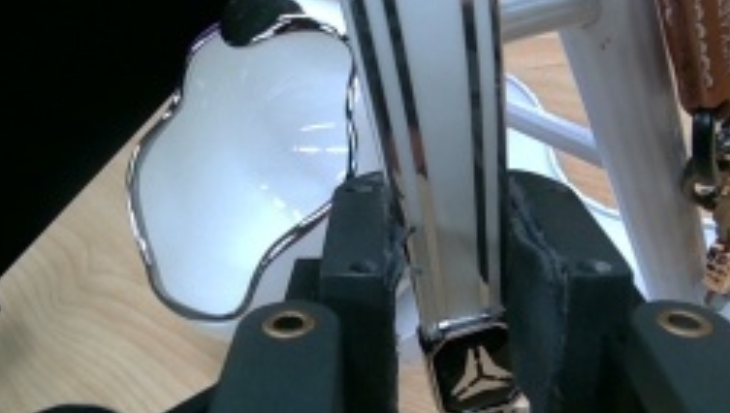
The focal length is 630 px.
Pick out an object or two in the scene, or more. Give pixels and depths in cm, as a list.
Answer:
- strap [423,106]: 8.0 cm

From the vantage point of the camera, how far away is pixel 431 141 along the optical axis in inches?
3.23

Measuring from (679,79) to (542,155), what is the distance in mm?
143

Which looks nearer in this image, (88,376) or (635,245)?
(635,245)

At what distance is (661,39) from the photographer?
12.1 cm

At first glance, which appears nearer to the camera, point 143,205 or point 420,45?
point 420,45

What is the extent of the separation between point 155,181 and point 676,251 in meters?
0.203

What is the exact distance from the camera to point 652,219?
155 millimetres

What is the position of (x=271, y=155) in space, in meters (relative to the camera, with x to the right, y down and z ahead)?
(-0.042, -0.023, 0.291)

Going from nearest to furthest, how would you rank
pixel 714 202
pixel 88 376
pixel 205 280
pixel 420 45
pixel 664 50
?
1. pixel 420 45
2. pixel 664 50
3. pixel 714 202
4. pixel 205 280
5. pixel 88 376

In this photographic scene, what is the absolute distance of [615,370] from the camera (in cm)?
7.4

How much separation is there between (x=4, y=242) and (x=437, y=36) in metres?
0.624

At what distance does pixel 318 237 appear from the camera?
187 millimetres

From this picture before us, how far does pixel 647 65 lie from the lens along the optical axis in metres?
0.122

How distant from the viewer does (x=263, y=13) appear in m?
0.216

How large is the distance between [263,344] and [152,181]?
0.218 metres

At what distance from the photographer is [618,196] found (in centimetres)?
15.6

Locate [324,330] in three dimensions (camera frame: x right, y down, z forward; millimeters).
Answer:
(-4, 14, 70)
